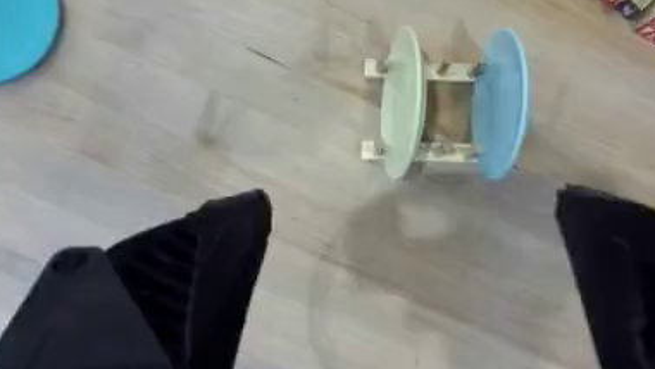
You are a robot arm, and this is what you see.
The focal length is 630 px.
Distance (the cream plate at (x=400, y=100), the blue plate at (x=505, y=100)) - 7.8 centimetres
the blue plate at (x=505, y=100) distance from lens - 44.8 centimetres
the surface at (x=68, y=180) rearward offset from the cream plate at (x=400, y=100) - 7.7 centimetres
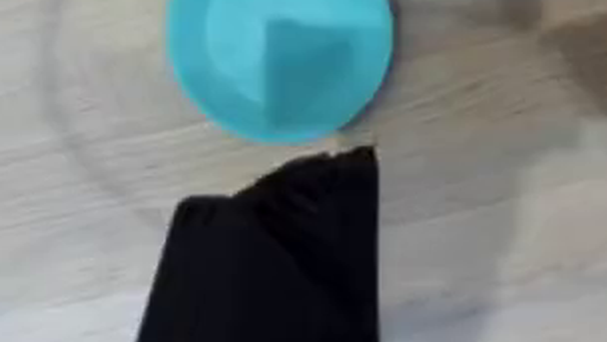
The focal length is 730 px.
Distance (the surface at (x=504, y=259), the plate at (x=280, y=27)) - 18.2 centimetres
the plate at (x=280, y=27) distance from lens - 37.2 centimetres
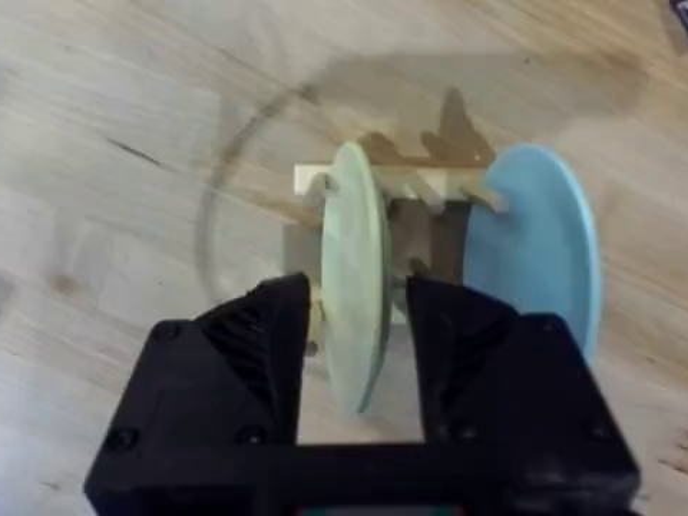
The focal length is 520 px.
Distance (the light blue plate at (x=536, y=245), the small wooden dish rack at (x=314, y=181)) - 11.0 centimetres
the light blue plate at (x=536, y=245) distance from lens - 21.4 centimetres
